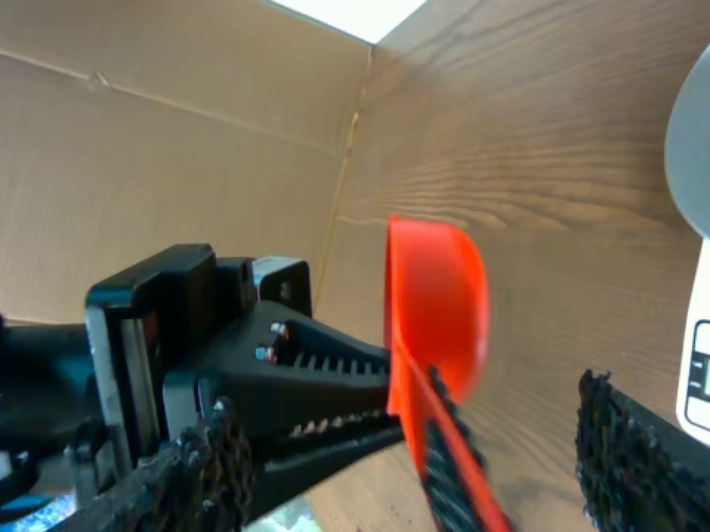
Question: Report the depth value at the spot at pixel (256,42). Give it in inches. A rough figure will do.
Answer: 33 inches

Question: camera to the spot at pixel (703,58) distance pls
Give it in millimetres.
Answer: 192 millimetres

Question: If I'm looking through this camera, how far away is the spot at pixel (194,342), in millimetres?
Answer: 148 millimetres

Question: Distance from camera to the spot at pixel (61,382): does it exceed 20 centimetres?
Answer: No

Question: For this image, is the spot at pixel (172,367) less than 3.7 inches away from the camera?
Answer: No

